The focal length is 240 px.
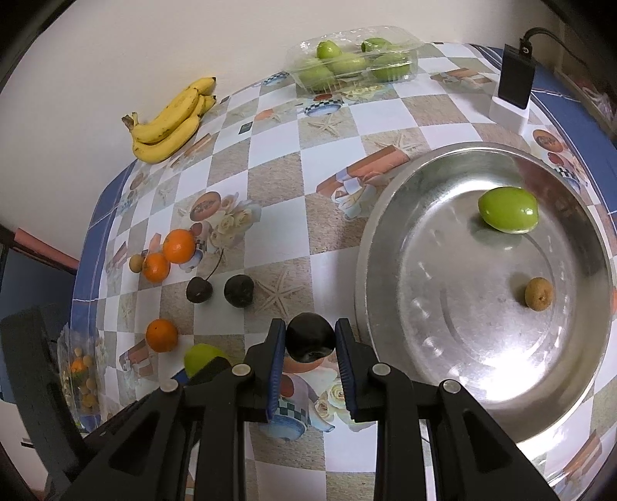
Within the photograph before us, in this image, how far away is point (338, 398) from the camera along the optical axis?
0.155m

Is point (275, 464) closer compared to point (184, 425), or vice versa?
point (184, 425)

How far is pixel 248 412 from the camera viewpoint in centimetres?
6.4

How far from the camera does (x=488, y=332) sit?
0.130 meters

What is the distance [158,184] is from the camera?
0.342 m

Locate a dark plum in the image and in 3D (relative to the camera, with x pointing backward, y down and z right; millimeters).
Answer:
(310, 337), at (-115, 36, 2)

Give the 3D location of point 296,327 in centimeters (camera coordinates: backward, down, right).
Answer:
(-11.9, 3.2, -0.6)

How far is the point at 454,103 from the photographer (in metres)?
0.192

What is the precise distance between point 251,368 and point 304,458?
13.9 cm

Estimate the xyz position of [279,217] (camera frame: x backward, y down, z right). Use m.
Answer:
(-0.221, -0.045, -0.027)

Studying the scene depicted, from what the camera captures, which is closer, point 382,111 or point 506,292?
point 506,292

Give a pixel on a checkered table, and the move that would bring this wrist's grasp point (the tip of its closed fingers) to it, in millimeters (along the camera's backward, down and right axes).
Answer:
(328, 162), offset (-91, -139, 20)

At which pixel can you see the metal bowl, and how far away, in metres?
(370, 246), 0.150 metres

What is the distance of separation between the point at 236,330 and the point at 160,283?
0.142m

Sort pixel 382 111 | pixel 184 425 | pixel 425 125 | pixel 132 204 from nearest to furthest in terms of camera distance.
pixel 184 425 < pixel 425 125 < pixel 382 111 < pixel 132 204

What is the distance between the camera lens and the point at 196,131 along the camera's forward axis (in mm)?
361

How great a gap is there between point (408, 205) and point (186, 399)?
0.178 meters

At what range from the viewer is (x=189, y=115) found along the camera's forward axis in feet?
1.086

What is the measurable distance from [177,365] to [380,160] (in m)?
0.298

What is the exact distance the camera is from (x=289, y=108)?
274 millimetres
